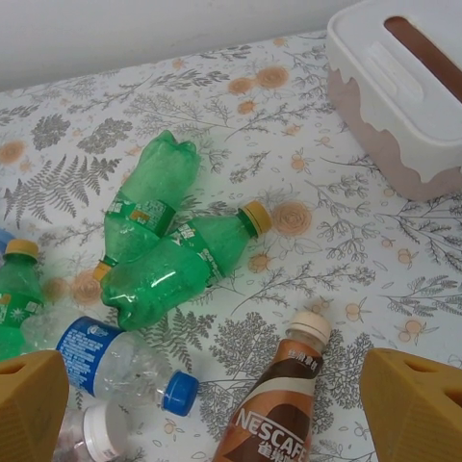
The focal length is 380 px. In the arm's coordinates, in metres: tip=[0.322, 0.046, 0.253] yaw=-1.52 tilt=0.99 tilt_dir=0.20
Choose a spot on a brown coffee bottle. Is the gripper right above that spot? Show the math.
Brown coffee bottle: pixel (273, 414)
Spot straight below the gripper: (276, 415)
Gap right in the picture ≈ -0.001 m
Gap up in the picture ≈ 0.000 m
Picture right, in the arm's axes = (cos(yaw), sin(yaw)) = (cos(-1.52), sin(-1.52)) = (0.051, -0.999)
Picture up, in the arm's axes = (-sin(yaw), cos(yaw)) = (0.999, 0.051)
Move = gap right * picture right + gap up * picture up = -0.001 * (0.051, -0.999) + 0.000 * (0.999, 0.051) = (0.000, 0.001) m
Goal = tip + move = (0.322, 0.046) + (0.000, 0.001) = (0.322, 0.047) m
Distance to move = sqrt(0.000^2 + 0.001^2) = 0.001 m
Lined up (within 0.02 m)? 0.001 < 0.02, so yes
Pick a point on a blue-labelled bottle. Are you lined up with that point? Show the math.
Blue-labelled bottle: pixel (110, 361)
Spot straight below the gripper: (276, 415)
Gap right in the picture ≈ -0.123 m
Gap up in the picture ≈ 0.038 m
Picture right, in the arm's axes = (cos(yaw), sin(yaw)) = (cos(-1.52), sin(-1.52)) = (0.051, -0.999)
Picture up, in the arm's axes = (-sin(yaw), cos(yaw)) = (0.999, 0.051)
Move = gap right * picture right + gap up * picture up = -0.123 * (0.051, -0.999) + 0.038 * (0.999, 0.051) = (0.032, 0.125) m
Goal = tip + move = (0.322, 0.046) + (0.032, 0.125) = (0.354, 0.171) m
Distance to move = sqrt(0.032^2 + 0.125^2) = 0.129 m
Lined up (within 0.02 m)? 0.129 >= 0.02, so no
